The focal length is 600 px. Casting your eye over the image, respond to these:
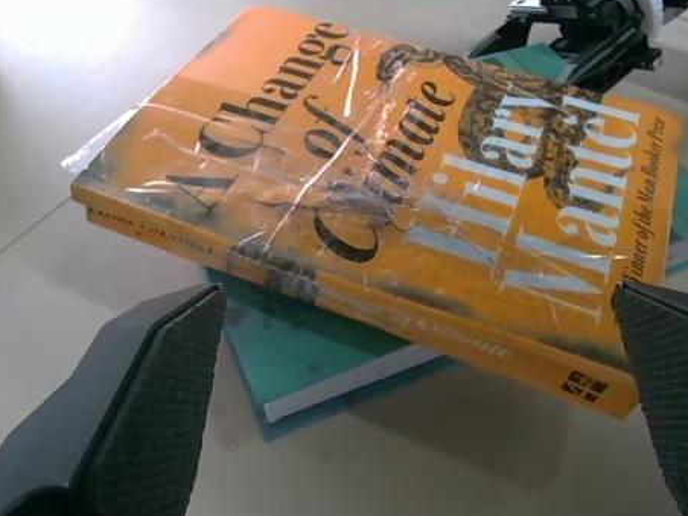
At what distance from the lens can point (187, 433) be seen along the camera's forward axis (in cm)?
8.3

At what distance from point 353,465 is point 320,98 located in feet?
0.521

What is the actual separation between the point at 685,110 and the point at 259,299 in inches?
11.60

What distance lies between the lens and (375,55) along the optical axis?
0.294m

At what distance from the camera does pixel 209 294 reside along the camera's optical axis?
0.316ft

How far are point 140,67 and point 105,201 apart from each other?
195 mm

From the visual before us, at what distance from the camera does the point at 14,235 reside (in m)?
0.306

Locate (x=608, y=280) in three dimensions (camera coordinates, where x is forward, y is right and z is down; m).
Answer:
(0.208, 0.093, 0.008)

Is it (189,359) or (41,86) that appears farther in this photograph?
(41,86)

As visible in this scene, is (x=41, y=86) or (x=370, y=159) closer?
(x=370, y=159)

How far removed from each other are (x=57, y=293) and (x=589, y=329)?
9.06 inches

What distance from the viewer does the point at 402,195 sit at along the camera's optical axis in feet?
0.770

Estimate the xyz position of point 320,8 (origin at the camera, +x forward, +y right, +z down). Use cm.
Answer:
(44.5, -1.7, -18.5)

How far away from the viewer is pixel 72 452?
0.193 ft

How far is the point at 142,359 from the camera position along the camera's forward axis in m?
0.071

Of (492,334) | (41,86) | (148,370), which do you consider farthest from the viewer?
(41,86)

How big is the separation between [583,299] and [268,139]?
0.141 meters

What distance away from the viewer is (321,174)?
0.243 m

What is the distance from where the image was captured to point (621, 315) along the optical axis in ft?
0.319

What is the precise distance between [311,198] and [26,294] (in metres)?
0.148

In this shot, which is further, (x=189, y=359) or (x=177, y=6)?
(x=177, y=6)

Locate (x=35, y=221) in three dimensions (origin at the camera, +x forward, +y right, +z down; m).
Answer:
(0.311, -0.158, -0.019)

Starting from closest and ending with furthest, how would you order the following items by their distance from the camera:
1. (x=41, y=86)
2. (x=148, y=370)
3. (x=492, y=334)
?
(x=148, y=370), (x=492, y=334), (x=41, y=86)
